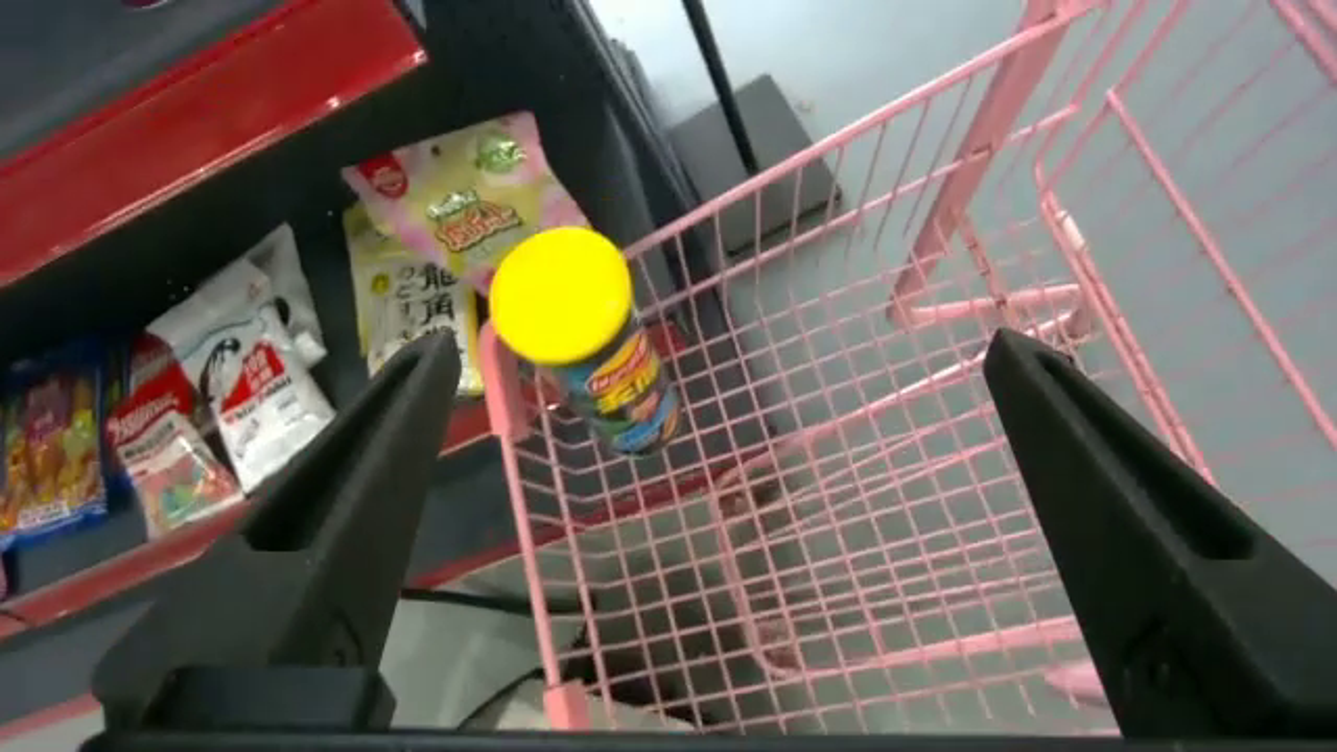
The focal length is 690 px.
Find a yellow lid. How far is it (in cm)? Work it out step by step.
Location: (558, 295)
Edge pixels: (509, 346), (611, 244)
Span in the image = √((611 - 509)² + (346 - 244)²) = 144 px
Real span ≈ 6.9 cm
Depth = focal length · real span / span in the image = 690 · 6.9 / 144 = 33.1 cm
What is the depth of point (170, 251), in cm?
78.9
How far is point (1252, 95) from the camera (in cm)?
103.7
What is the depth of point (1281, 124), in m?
1.020
